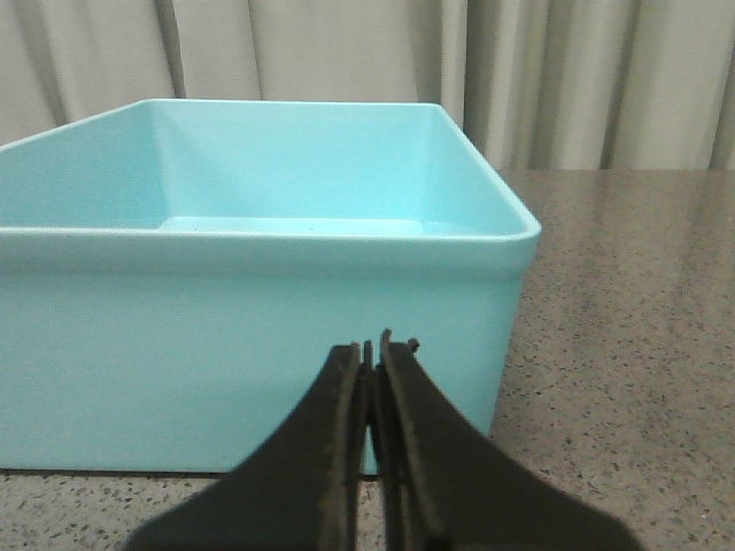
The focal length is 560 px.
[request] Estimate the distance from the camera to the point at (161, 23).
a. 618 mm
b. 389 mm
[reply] a
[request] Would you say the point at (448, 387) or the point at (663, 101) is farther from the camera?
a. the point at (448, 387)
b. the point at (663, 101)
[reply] b
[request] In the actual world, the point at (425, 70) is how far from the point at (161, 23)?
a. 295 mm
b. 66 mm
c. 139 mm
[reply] a
